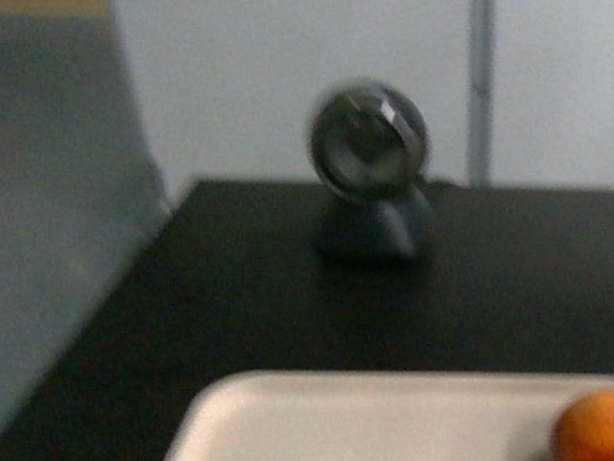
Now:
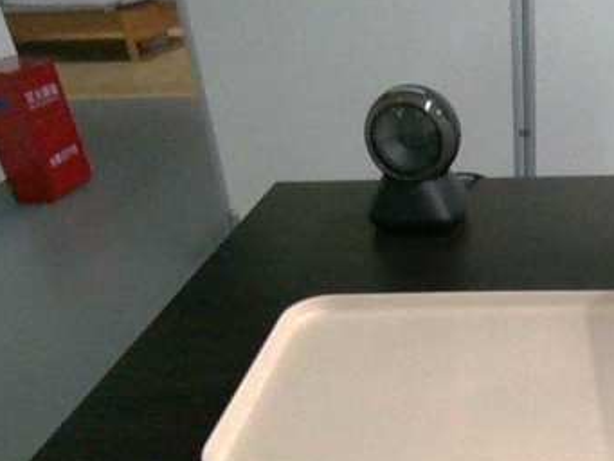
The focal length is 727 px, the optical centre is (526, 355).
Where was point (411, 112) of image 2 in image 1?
[371, 122]
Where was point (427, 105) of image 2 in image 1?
[391, 115]
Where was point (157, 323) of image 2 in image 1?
[30, 404]
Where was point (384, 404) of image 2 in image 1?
out of view
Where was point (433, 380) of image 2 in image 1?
out of view
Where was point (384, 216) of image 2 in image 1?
[332, 248]
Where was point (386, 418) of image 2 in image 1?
out of view
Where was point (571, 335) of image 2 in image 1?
hidden
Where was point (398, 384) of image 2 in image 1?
out of view
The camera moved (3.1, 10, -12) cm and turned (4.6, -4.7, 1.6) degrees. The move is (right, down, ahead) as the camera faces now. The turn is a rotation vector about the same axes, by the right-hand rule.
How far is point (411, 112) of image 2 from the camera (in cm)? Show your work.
Same point in image 1: (371, 122)
Lens distortion: small
With the camera's turn undone = (371, 122) rotated by (-4.6, 4.7, -1.6) degrees = (430, 191)
Parallax in y = 191 - 112 = 79 px
Pixels from centre = 191 - 355 = -164 px
Depth = (focal length * move down - pixels from centre * move ahead) / parallax = (727 * 10 - (-164) * (-12)) / 79 = (7270 - 1968) / 79 = 5302 / 79 = 67.1 cm
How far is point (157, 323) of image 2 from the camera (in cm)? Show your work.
Same point in image 1: (30, 404)
Lens distortion: too large to triangulate
Depth: about 57.7 cm
